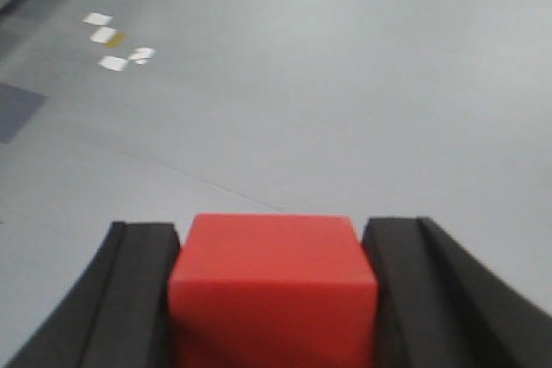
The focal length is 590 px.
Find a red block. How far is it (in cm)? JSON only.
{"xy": [274, 292], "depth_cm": 11.1}
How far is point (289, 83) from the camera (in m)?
1.477
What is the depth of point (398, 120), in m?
1.359
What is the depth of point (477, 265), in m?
0.128
